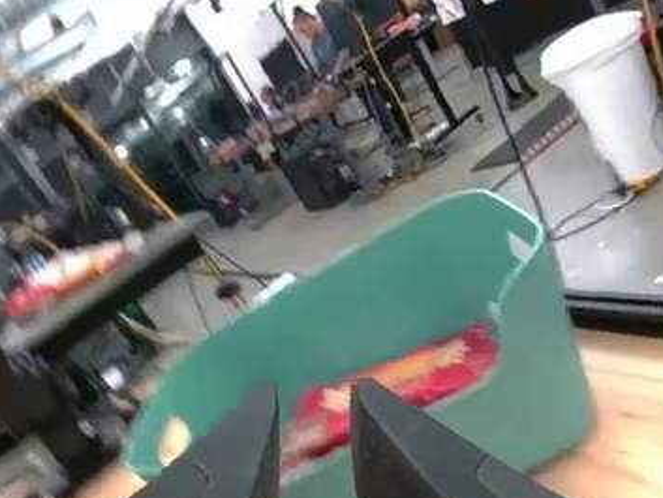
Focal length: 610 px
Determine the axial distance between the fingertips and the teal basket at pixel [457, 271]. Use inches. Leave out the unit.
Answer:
13.3
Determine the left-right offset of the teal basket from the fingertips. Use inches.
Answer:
right 5.3
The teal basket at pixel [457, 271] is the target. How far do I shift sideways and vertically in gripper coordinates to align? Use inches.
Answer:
right 5.3, down 3.5
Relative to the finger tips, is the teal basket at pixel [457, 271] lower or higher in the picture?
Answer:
higher
